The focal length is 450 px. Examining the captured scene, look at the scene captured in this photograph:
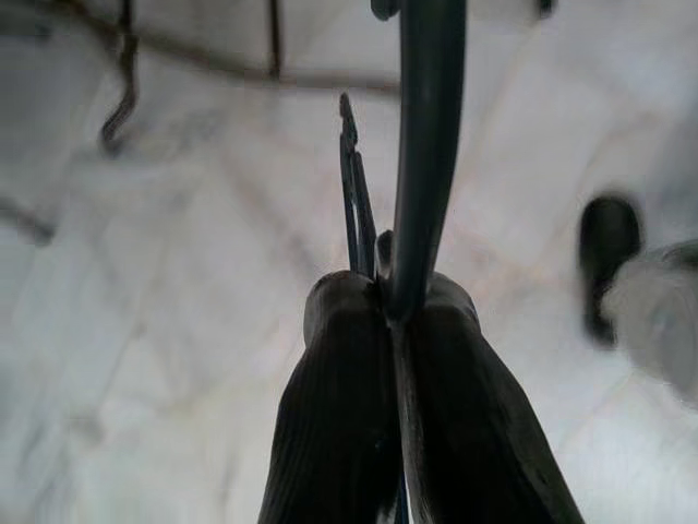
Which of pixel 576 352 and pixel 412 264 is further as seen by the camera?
pixel 576 352

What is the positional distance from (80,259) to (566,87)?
0.903 metres

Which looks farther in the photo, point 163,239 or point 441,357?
point 163,239

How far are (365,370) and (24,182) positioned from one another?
1.110 m

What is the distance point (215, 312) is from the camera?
2.610ft

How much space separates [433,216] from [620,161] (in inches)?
24.05

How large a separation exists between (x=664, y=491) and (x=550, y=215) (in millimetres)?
371

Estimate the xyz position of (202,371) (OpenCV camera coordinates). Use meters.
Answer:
(-0.277, 0.201, 0.809)

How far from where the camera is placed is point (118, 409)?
86.3cm

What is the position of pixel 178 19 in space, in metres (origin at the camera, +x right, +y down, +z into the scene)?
(-0.323, -0.444, 0.809)

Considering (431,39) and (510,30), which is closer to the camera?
(431,39)

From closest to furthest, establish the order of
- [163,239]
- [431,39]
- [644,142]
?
[431,39] → [644,142] → [163,239]

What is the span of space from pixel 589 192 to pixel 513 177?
0.097 m

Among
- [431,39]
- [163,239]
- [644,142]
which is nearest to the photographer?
[431,39]

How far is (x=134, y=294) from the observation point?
2.770ft

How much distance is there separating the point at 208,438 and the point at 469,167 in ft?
2.129

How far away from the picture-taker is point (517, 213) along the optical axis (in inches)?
23.67

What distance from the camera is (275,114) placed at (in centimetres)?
76.5

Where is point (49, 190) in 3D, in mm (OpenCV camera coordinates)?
(-619, -144, 896)

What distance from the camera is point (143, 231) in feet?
2.741

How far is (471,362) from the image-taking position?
6.3cm

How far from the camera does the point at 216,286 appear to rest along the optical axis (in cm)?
79.3

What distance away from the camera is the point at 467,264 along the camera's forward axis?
623 millimetres
